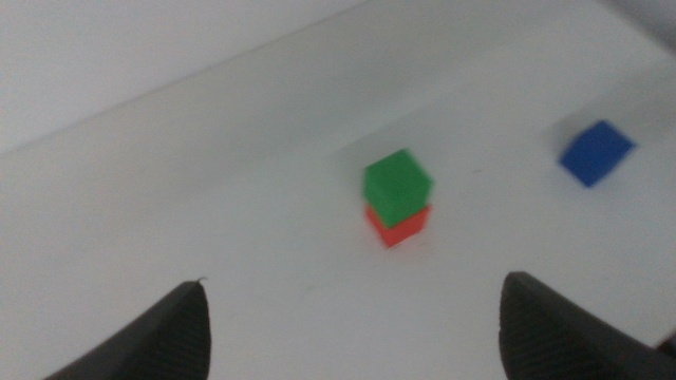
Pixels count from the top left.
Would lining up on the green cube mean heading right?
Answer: yep
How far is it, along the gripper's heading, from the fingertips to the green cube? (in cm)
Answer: ~33.2cm
